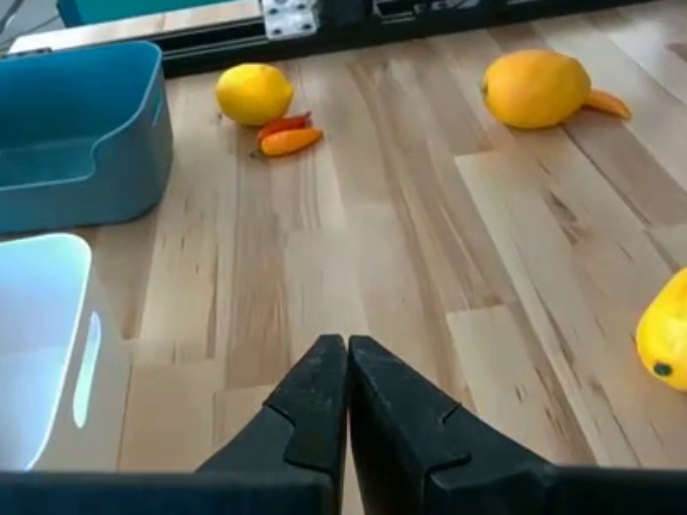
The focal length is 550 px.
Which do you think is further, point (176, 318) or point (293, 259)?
point (293, 259)

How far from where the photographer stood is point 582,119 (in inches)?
17.36

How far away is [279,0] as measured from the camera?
607 millimetres

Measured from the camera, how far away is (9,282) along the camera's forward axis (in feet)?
0.902

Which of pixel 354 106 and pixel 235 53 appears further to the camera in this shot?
pixel 235 53

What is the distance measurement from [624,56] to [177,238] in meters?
0.414

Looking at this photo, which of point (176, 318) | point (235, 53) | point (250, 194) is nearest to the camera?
point (176, 318)

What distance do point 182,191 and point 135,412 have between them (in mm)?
190

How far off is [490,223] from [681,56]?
274 millimetres

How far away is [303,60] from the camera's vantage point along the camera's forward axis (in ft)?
1.818

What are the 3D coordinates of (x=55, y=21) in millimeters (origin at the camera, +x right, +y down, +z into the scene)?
(-1683, -1381, 3092)

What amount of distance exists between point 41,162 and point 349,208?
0.272 metres

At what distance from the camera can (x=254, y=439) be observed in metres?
0.064

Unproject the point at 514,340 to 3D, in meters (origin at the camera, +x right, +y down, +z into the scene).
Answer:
(0.091, 0.045, 0.302)

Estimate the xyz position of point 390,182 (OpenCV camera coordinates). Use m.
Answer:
(0.033, -0.054, 0.406)

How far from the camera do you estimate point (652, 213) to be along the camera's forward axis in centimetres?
36.2

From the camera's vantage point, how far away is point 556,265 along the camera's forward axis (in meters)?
0.337

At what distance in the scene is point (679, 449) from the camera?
255 millimetres

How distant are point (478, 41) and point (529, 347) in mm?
360

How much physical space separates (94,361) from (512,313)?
0.723 feet

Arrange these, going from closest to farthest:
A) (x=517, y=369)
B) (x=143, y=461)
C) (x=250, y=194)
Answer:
(x=143, y=461)
(x=517, y=369)
(x=250, y=194)

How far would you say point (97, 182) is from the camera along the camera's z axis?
354 millimetres

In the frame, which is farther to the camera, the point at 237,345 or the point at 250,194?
the point at 250,194
